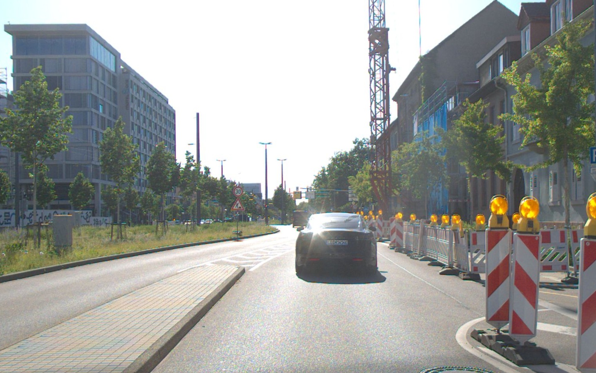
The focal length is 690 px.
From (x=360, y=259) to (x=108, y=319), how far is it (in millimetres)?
7565

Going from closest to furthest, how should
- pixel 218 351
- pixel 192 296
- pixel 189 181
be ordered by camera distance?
pixel 218 351 → pixel 192 296 → pixel 189 181

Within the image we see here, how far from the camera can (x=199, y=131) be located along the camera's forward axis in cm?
5850

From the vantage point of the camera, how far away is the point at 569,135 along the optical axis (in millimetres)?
18494

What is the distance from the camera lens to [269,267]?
18.2 m

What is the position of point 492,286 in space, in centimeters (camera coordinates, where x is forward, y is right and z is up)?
(786, 226, -110)

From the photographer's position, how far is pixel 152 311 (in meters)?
9.55

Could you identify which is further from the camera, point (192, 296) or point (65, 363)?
point (192, 296)

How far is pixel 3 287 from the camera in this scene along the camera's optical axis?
13.8 metres

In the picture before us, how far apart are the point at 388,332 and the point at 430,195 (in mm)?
46055

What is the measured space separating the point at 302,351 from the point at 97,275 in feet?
32.3

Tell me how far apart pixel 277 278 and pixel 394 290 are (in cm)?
326

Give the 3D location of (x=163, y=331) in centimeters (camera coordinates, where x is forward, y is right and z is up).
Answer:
(787, -154, -158)

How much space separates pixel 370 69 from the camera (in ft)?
159

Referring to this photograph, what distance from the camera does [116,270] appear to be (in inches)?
684

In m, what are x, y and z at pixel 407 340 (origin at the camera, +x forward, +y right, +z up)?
(7.94, 1.28, -1.71)

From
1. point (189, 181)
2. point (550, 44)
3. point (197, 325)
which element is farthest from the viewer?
point (189, 181)

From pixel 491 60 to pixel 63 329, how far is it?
130 ft

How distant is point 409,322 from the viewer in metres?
9.18

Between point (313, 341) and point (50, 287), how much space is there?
774cm

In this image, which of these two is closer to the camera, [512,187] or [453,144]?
[453,144]

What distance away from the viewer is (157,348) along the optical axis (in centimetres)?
702
